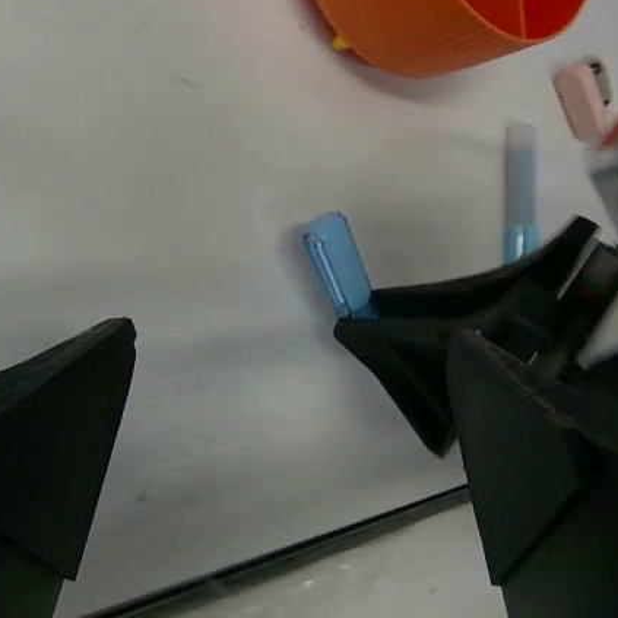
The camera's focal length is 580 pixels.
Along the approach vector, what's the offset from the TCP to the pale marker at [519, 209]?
The approach depth from the fingertips to the pale marker at [519, 209] is about 21.0 cm.
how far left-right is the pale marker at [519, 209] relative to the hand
Relative to the jaws, the side-to-side position of the pale marker at [519, 209] is 15.2 cm to the right.
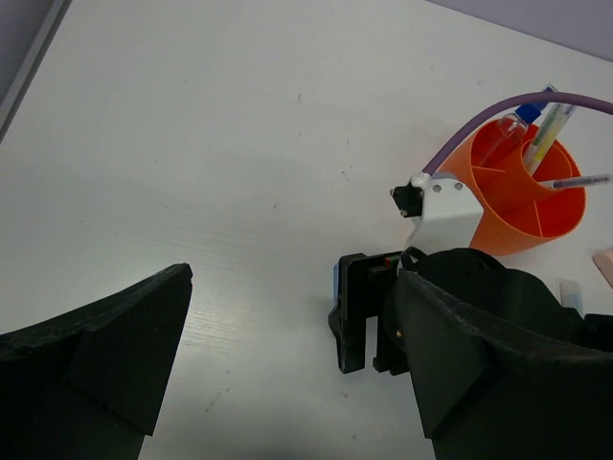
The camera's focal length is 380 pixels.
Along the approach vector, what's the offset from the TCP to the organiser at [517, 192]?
The approach depth from the fingertips to the organiser at [517, 192] is about 20.6 cm.
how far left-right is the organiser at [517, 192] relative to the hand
Relative to the jaws, the side-to-side position of the organiser at [517, 192] is 22.9 cm to the right.
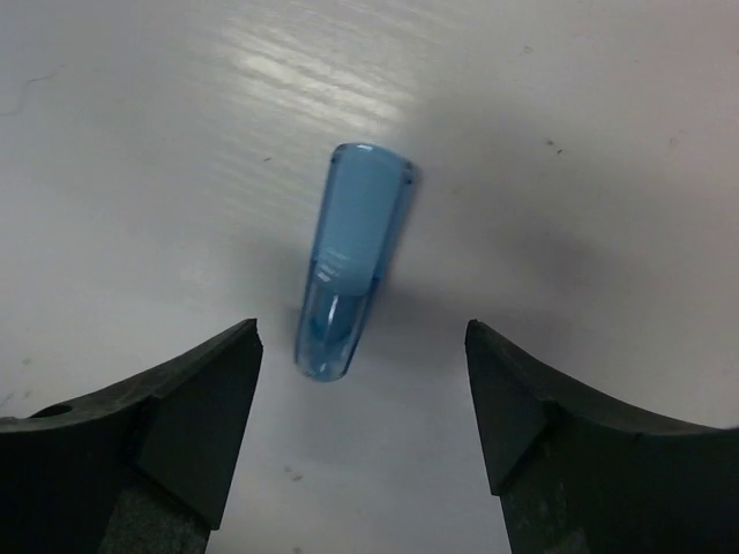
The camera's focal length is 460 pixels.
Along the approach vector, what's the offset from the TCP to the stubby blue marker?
The approach depth from the fingertips to the stubby blue marker is about 1.7 cm.
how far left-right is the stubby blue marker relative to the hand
Relative to the jaws, the side-to-side position of the stubby blue marker is 0.4 cm to the left.
